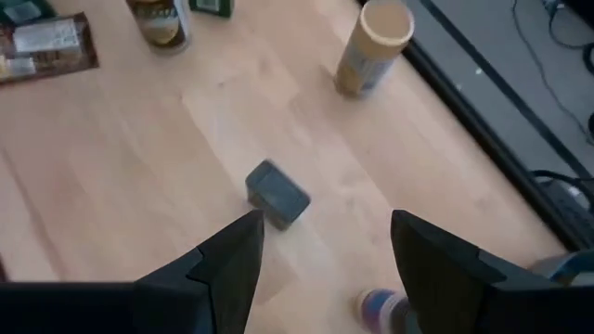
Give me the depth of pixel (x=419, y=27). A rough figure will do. 154 cm
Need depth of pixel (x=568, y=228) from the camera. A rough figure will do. 36 cm
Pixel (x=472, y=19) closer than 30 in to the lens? no
